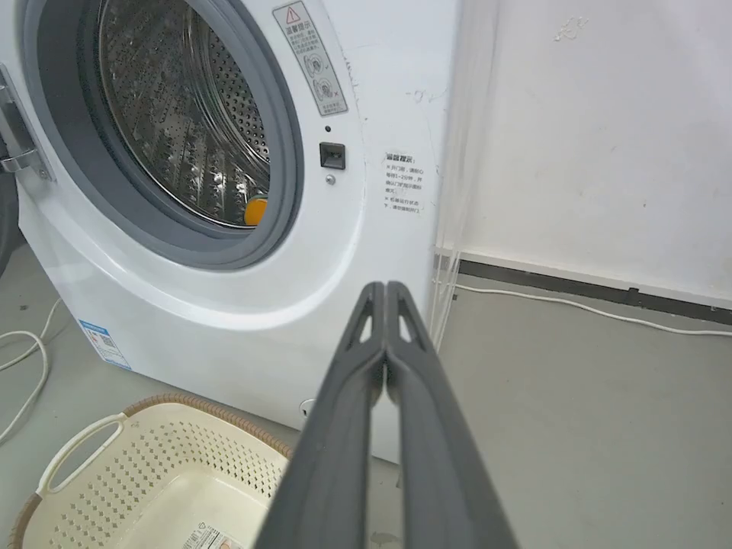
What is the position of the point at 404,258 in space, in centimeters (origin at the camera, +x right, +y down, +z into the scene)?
(3.4, -1.4, 33.0)

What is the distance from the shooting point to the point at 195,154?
60.2 cm

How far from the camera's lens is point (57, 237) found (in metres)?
0.519

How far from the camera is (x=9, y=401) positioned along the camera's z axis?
689 mm

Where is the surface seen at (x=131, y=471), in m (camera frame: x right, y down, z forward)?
(-0.324, 0.272, 0.513)

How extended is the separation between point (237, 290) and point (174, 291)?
115mm

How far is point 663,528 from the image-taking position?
1.627ft

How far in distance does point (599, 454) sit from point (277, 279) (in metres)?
0.579

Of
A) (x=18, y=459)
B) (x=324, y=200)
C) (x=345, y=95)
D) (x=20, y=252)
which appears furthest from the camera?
(x=20, y=252)

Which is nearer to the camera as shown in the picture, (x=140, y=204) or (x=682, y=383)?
(x=140, y=204)

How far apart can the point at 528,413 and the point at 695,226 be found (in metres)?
0.502

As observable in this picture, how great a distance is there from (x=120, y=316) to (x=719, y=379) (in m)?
1.075

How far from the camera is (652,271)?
2.548ft

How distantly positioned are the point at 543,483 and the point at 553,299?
437 mm

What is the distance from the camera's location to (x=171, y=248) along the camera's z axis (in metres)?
0.475

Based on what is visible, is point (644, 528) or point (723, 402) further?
point (723, 402)

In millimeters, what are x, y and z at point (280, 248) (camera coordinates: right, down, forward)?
(-93, -28, 408)

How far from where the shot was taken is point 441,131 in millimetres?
259

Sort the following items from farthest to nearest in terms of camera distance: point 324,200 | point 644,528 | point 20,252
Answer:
point 20,252 → point 644,528 → point 324,200

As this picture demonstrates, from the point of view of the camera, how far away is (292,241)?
394mm

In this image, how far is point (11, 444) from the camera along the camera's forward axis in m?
0.623

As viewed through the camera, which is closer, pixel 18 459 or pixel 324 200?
pixel 324 200

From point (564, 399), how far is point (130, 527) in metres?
0.717
